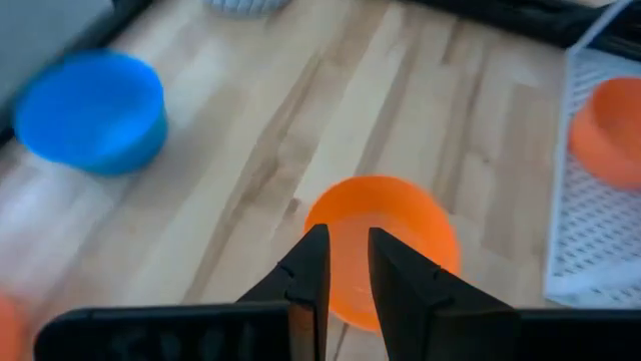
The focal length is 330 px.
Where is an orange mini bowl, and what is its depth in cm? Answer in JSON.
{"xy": [615, 113], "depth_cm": 33.9}
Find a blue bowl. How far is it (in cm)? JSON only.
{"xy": [90, 119], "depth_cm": 31.8}
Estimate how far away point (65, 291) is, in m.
0.258
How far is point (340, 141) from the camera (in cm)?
33.2
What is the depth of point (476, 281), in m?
0.277
